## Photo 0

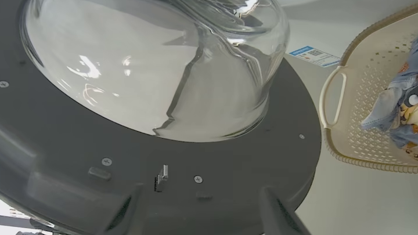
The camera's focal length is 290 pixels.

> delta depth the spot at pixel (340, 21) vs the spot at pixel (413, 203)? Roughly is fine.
~8 centimetres.
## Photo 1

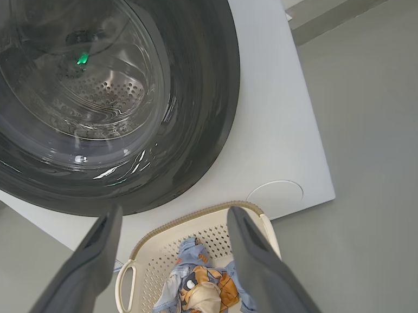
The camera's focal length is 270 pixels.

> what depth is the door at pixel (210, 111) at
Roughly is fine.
~36 centimetres.
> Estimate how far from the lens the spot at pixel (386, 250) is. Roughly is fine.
~47 centimetres.
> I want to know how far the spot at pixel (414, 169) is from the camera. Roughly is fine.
~55 centimetres.
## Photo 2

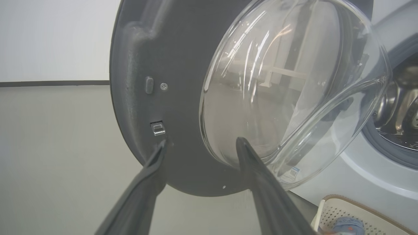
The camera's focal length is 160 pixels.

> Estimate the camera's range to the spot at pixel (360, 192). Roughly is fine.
~45 centimetres.
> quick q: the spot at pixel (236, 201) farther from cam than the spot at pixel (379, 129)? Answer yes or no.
Yes.
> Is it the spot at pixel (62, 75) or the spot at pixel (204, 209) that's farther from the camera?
The spot at pixel (62, 75).
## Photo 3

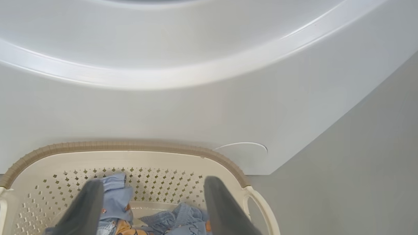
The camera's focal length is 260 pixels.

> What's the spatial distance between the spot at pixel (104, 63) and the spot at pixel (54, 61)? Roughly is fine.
~4 centimetres.
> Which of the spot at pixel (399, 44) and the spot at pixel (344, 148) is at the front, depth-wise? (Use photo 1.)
The spot at pixel (344, 148).
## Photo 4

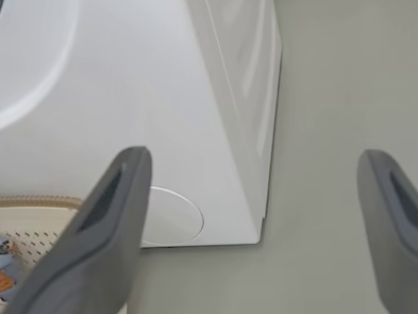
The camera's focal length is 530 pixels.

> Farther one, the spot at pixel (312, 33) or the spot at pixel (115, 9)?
The spot at pixel (312, 33).
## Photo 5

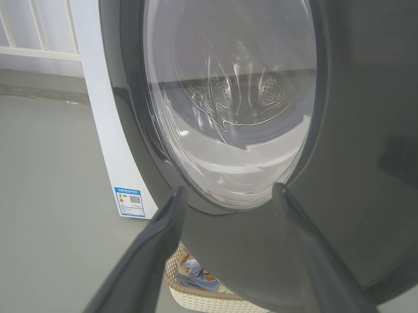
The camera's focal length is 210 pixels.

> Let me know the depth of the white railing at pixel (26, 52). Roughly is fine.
~124 centimetres.
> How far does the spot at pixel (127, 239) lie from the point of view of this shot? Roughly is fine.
~61 centimetres.
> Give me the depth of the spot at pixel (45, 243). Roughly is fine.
~59 centimetres.
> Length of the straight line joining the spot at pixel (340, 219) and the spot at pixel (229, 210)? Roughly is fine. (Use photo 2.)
~34 centimetres.
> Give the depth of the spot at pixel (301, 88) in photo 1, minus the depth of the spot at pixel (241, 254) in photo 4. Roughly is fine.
-22 centimetres.
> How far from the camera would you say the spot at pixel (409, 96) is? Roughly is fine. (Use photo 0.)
~45 centimetres.
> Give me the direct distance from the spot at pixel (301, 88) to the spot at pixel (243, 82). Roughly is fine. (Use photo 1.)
~8 centimetres.
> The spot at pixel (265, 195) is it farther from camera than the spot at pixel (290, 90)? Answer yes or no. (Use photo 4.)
No.
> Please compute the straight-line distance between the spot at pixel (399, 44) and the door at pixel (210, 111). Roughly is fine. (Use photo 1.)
~76 centimetres.
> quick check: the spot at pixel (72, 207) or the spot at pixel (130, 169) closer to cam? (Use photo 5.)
The spot at pixel (130, 169).
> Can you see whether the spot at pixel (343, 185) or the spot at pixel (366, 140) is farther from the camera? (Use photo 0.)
The spot at pixel (343, 185).
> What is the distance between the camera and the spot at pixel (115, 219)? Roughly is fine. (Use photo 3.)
~29 centimetres.
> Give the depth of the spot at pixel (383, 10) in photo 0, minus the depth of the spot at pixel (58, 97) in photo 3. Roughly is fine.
26 centimetres.
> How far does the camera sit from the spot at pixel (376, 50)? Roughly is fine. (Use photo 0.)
~52 centimetres.
